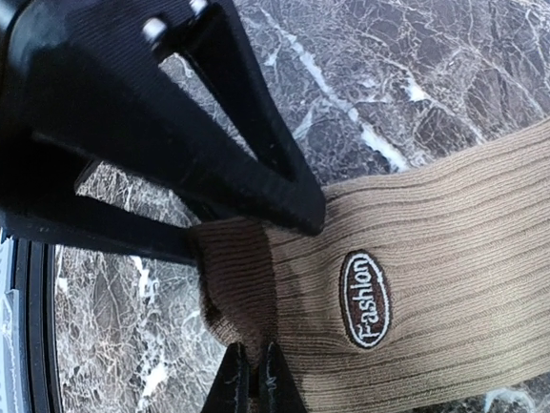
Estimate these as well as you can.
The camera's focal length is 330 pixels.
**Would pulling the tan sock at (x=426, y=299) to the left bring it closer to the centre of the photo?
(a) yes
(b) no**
(a)

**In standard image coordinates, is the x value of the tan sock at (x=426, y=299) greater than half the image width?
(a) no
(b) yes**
(b)

